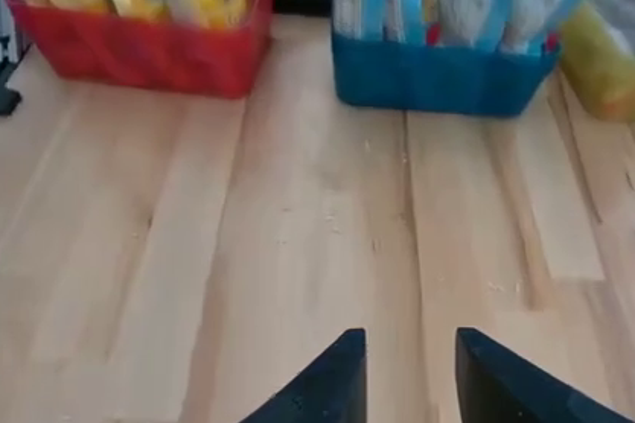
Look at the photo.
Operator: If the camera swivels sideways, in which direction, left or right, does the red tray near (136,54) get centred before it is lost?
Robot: left
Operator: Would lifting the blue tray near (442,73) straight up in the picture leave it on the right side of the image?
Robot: yes
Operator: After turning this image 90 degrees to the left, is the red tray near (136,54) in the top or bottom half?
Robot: bottom
